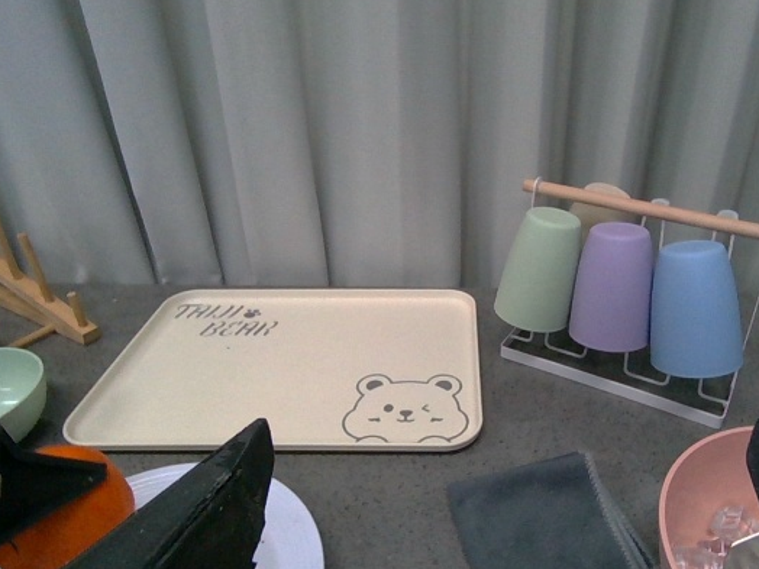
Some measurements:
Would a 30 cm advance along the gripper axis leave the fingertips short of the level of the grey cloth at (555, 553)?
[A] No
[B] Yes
A
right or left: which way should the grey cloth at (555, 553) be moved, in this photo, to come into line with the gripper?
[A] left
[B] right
A
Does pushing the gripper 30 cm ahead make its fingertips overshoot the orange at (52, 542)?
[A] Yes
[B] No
A
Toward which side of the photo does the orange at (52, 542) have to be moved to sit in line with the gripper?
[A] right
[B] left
A
